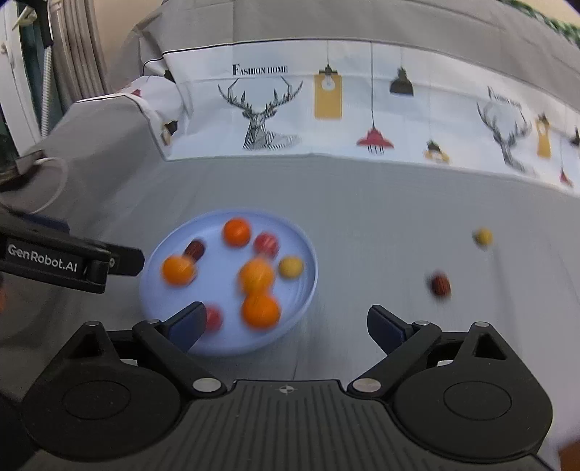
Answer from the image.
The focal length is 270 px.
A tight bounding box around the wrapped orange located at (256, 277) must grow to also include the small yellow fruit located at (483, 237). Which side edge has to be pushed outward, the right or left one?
right

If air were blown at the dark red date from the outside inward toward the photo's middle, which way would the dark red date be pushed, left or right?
left

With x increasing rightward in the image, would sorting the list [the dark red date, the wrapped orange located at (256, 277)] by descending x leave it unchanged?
yes

